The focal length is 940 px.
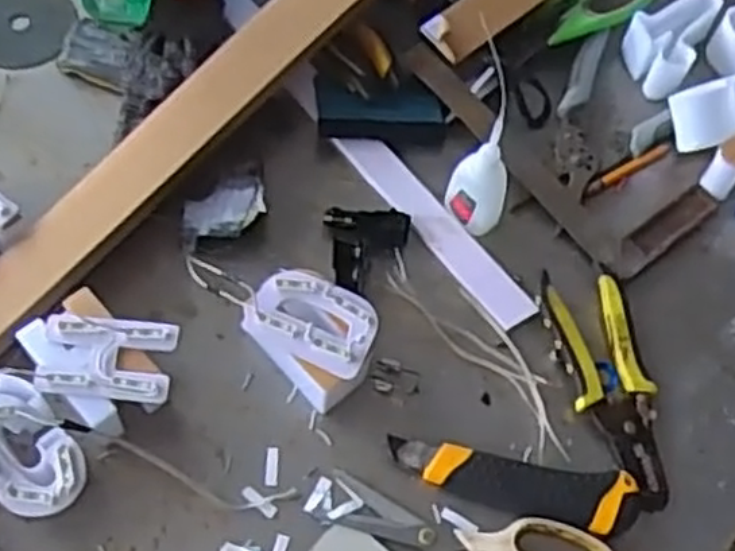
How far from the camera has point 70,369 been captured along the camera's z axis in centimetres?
58.4

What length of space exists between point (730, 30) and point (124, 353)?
541 mm

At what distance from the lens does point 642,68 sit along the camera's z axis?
0.769 metres

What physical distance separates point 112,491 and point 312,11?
388 mm

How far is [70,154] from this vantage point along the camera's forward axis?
0.705 m

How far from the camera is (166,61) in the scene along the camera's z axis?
72.6 centimetres

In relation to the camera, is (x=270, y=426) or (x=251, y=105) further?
(x=251, y=105)

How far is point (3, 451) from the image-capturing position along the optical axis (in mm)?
552

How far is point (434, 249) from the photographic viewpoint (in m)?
0.685

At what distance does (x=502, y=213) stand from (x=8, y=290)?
0.347 meters

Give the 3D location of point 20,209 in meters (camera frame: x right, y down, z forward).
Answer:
(-0.241, -0.045, 0.656)

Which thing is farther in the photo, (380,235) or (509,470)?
(380,235)

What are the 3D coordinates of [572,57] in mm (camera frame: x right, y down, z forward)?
(169, -179, 786)

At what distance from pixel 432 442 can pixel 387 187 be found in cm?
20.1

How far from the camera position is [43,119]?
719 mm

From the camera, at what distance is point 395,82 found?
0.741m

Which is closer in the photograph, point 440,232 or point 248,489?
point 248,489

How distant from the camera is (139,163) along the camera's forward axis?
2.098 feet

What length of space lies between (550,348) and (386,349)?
11.4 centimetres

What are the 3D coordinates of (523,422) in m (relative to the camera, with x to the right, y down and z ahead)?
(0.105, 0.099, 0.626)

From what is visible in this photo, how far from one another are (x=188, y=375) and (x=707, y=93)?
43.9 centimetres
